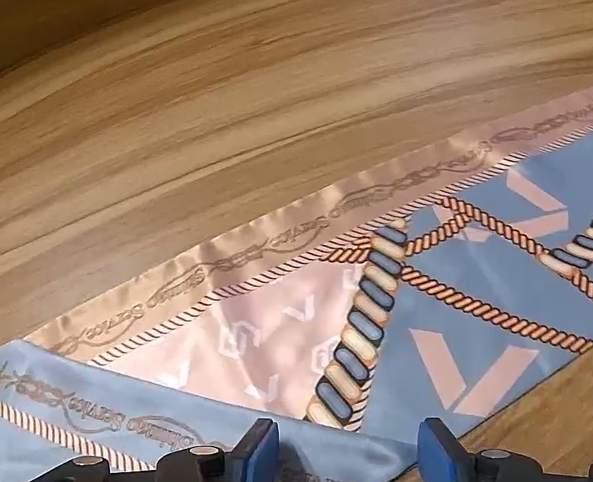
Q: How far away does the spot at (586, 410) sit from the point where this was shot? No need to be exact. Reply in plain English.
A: From the viewpoint of this photo, the spot at (586, 410) is 18 centimeters away.
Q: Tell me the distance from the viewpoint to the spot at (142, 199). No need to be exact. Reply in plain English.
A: From where the picture was taken, the spot at (142, 199) is about 30 centimeters away.
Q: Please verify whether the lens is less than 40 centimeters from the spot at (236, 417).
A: yep
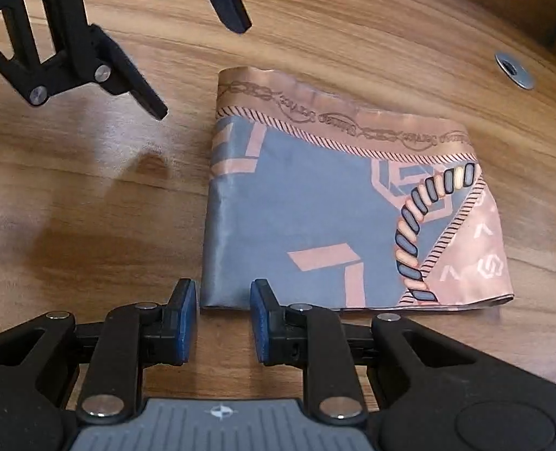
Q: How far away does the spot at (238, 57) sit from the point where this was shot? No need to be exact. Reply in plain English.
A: From the viewpoint of this photo, the spot at (238, 57) is 26 centimeters away.
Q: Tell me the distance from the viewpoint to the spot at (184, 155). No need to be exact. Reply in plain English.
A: From where the picture was taken, the spot at (184, 155) is about 21 centimeters away.
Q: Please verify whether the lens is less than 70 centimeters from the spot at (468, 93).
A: yep
